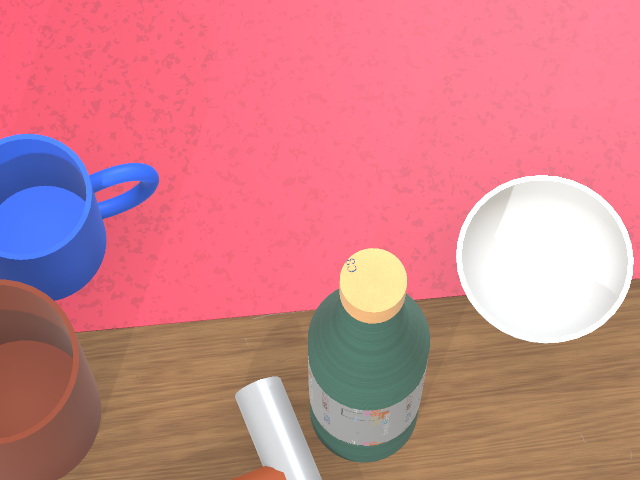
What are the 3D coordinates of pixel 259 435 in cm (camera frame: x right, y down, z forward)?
(-3.3, 10.6, 106.7)

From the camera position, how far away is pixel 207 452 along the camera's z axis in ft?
3.566

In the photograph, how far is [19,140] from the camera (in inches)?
42.02

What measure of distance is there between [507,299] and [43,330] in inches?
10.20

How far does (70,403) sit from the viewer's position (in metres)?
0.997

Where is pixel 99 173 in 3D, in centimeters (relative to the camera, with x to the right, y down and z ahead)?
(-11.9, -3.6, 106.9)

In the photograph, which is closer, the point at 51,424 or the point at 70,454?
the point at 51,424

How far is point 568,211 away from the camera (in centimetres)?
111.8

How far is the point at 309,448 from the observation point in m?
1.087

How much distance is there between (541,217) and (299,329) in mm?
152

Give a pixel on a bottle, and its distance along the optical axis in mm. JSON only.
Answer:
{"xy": [367, 360], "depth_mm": 930}

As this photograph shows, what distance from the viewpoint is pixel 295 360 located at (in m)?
1.104

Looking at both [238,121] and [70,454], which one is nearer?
[70,454]

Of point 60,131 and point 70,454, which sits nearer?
point 70,454

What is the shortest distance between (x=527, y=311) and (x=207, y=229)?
0.616ft

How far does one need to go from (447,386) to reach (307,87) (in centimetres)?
19.7

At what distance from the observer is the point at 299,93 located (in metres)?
1.156

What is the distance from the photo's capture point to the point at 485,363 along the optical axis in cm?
110.3

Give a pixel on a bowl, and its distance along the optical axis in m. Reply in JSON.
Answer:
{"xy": [544, 259], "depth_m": 1.118}
